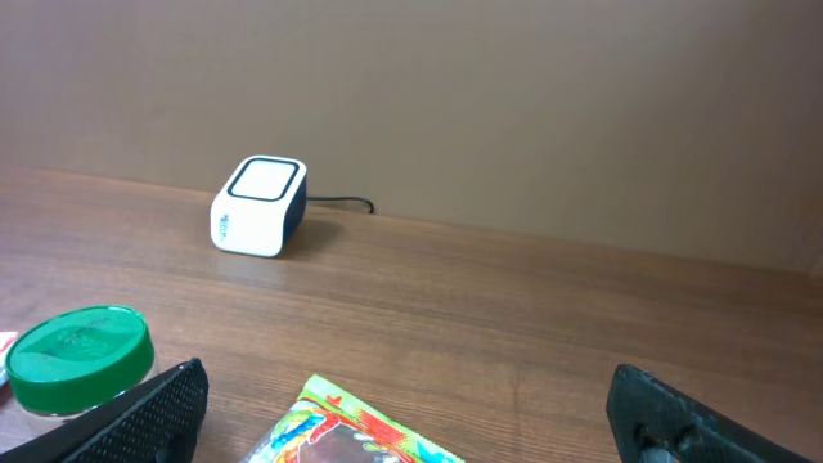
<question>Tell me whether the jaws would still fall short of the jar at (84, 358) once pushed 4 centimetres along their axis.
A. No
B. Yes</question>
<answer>B.</answer>
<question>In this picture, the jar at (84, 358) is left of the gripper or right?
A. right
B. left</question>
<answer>B.</answer>
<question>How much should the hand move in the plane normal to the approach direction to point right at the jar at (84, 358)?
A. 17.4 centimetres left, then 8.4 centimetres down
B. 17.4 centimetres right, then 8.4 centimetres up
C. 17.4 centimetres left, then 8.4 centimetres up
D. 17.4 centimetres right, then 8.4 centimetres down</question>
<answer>A.</answer>
